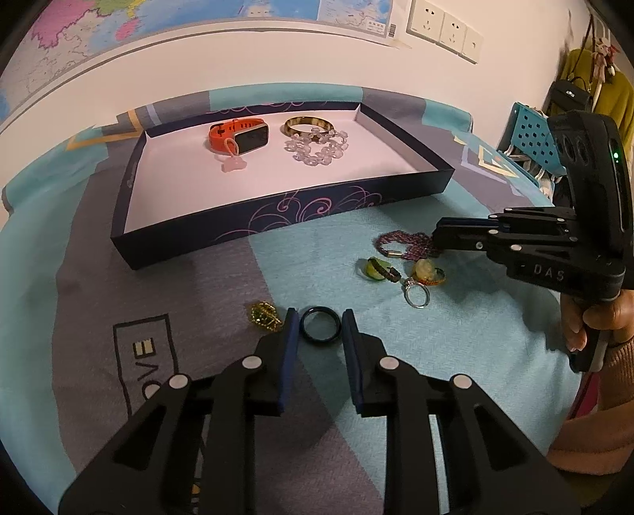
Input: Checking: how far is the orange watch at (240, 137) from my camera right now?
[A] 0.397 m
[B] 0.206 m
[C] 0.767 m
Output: [B] 0.206 m
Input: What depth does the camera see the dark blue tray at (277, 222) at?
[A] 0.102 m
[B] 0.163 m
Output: [B] 0.163 m
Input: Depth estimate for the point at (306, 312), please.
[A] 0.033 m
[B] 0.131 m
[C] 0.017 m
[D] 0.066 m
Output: [B] 0.131 m
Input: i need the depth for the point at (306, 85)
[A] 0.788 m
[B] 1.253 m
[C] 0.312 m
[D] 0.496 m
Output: [C] 0.312 m
